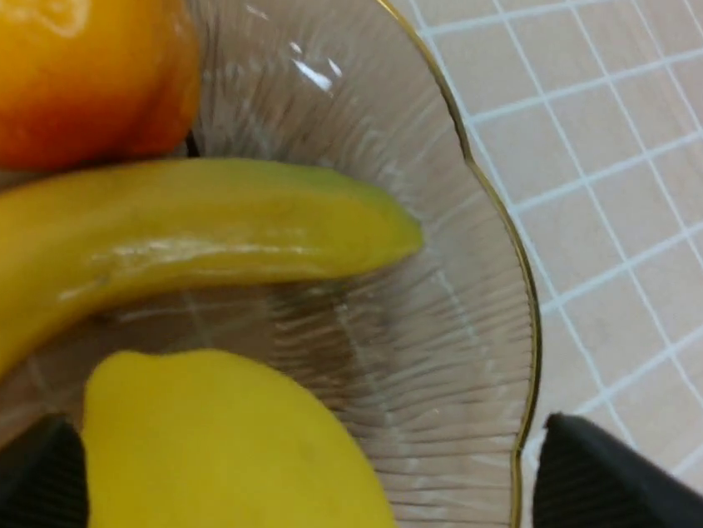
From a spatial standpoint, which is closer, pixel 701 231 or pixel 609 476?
pixel 609 476

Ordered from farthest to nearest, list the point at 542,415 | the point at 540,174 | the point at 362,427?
the point at 540,174
the point at 542,415
the point at 362,427

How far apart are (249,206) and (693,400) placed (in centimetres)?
22.2

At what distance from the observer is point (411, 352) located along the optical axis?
24.9cm

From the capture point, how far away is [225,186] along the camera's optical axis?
212mm

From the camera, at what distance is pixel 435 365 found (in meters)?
0.246

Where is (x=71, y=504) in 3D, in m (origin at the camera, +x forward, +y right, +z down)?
(0.107, -0.041, 0.035)

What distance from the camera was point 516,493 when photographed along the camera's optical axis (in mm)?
221

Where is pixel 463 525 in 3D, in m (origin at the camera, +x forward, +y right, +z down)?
(0.219, 0.032, 0.076)

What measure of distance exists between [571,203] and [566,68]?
7.4 centimetres

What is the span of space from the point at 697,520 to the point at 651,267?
0.914ft

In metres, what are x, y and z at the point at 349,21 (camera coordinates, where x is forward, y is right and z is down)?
(0.266, -0.001, -0.085)

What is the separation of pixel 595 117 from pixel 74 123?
0.268 m

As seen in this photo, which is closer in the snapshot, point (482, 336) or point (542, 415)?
point (482, 336)

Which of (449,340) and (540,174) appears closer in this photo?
(449,340)

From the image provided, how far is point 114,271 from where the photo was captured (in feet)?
0.619

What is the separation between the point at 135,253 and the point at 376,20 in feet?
0.408

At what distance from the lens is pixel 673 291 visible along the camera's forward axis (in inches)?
13.74

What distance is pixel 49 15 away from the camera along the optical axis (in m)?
0.153

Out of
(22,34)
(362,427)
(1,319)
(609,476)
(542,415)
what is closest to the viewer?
(609,476)

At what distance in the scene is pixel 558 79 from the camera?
36.4 cm

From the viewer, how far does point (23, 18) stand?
15.1cm

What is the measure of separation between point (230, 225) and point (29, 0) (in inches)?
3.10
